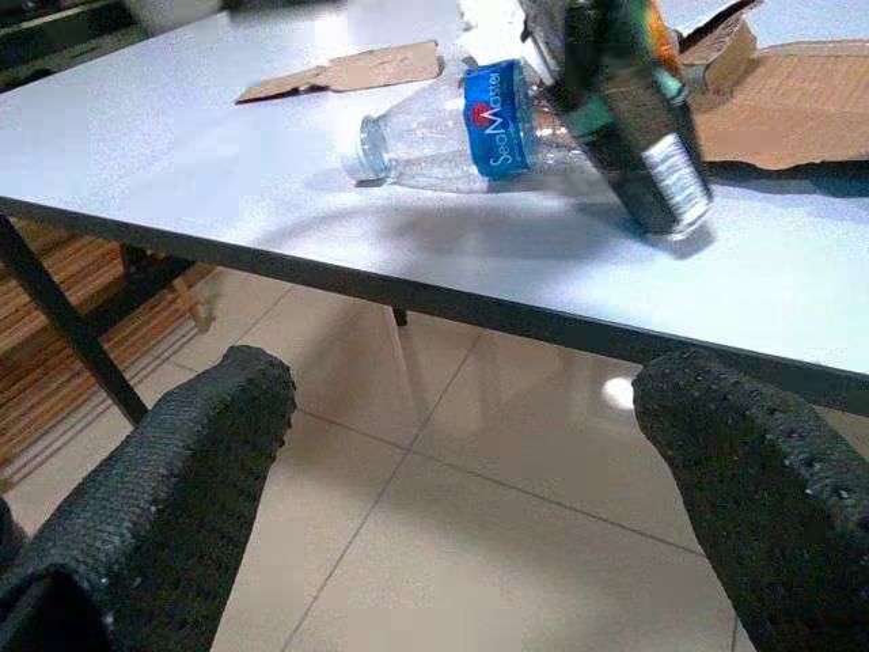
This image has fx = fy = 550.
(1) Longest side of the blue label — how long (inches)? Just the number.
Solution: 1.9
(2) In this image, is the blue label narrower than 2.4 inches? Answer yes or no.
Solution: yes
